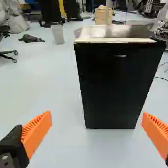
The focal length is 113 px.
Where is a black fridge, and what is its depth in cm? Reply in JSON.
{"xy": [115, 84], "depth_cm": 71.7}
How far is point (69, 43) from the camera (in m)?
2.788
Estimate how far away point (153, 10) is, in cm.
511.0
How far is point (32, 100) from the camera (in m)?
1.335
